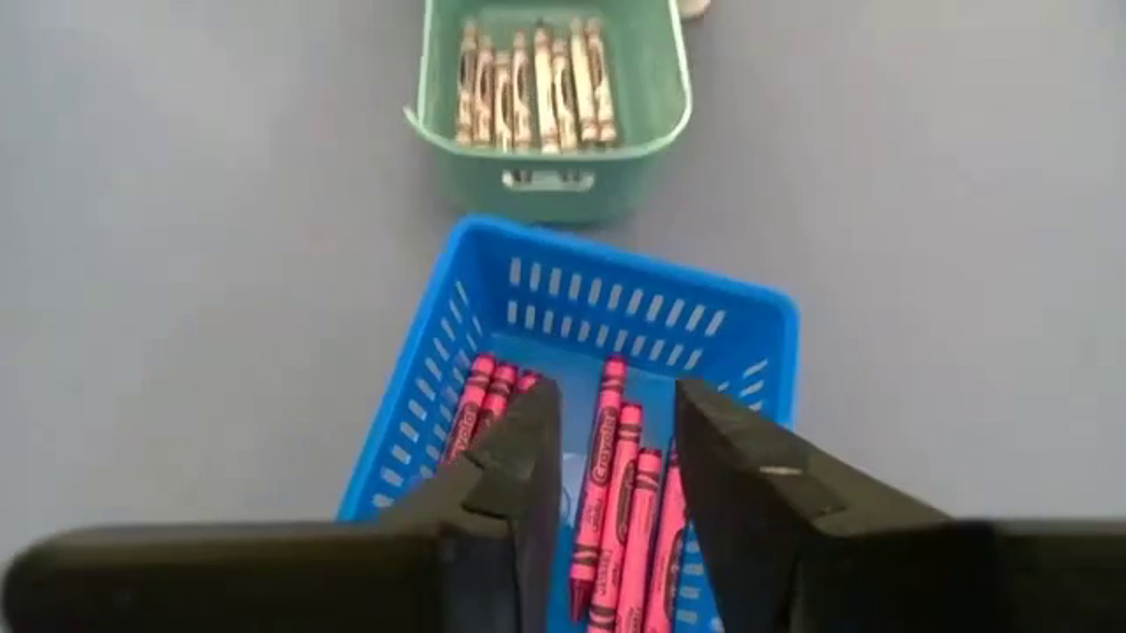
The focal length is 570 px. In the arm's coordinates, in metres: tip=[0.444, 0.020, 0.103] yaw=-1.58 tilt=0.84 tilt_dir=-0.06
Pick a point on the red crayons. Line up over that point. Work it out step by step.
Red crayons: at (614, 484)
Where the gripper would land: (573, 501)
Error right in the image ≈ 0.014 m
Error up in the image ≈ 0.006 m
Image right, in the arm's axes = (cos(yaw), sin(yaw)) = (cos(-1.58), sin(-1.58)) = (-0.009, -1.000)
Image up, in the arm's axes = (-sin(yaw), cos(yaw)) = (1.000, -0.009)
Move = error right × image right + error up × image up = 0.014 × (-0.009, -1.000) + 0.006 × (1.000, -0.009) = (0.006, -0.014) m
Goal = tip + move = (0.444, 0.020) + (0.006, -0.014) = (0.450, 0.006) m
Distance to move = √(0.006² + (-0.014)²) = 0.015 m
Already lined up (within 0.02 m)? 0.015 < 0.02, so yes
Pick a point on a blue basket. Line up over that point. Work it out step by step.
Blue basket: at (606, 303)
Where the gripper would land: (573, 501)
Error right in the image ≈ 0.008 m
Error up in the image ≈ 0.061 m
Image right, in the arm's axes = (cos(yaw), sin(yaw)) = (cos(-1.58), sin(-1.58)) = (-0.009, -1.000)
Image up, in the arm's axes = (-sin(yaw), cos(yaw)) = (1.000, -0.009)
Move = error right × image right + error up × image up = 0.008 × (-0.009, -1.000) + 0.061 × (1.000, -0.009) = (0.061, -0.009) m
Goal = tip + move = (0.444, 0.020) + (0.061, -0.009) = (0.505, 0.011) m
Distance to move = √(0.061² + (-0.009)²) = 0.062 m
Already lined up (within 0.02 m)? 0.062 ≥ 0.02, so no
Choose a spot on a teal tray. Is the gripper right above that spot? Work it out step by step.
Teal tray: at (548, 176)
Where the gripper would land: (573, 501)
Error right in the image ≈ -0.013 m
Error up in the image ≈ 0.108 m
Image right, in the arm's axes = (cos(yaw), sin(yaw)) = (cos(-1.58), sin(-1.58)) = (-0.009, -1.000)
Image up, in the arm's axes = (-sin(yaw), cos(yaw)) = (1.000, -0.009)
Move = error right × image right + error up × image up = -0.013 × (-0.009, -1.000) + 0.108 × (1.000, -0.009) = (0.108, 0.012) m
Goal = tip + move = (0.444, 0.020) + (0.108, 0.012) = (0.552, 0.032) m
Distance to move = √(0.108² + 0.012²) = 0.109 m
Lined up (within 0.02 m)? 0.109 ≥ 0.02, so no
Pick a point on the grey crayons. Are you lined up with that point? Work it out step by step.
Grey crayons: at (533, 80)
Where the gripper would land: (573, 501)
Error right in the image ≈ -0.020 m
Error up in the image ≈ 0.194 m
Image right, in the arm's axes = (cos(yaw), sin(yaw)) = (cos(-1.58), sin(-1.58)) = (-0.009, -1.000)
Image up, in the arm's axes = (-sin(yaw), cos(yaw)) = (1.000, -0.009)
Move = error right × image right + error up × image up = -0.020 × (-0.009, -1.000) + 0.194 × (1.000, -0.009) = (0.194, 0.018) m
Goal = tip + move = (0.444, 0.020) + (0.194, 0.018) = (0.638, 0.038) m
Distance to move = √(0.194² + 0.018²) = 0.195 m
Lined up (within 0.02 m)? 0.195 ≥ 0.02, so no
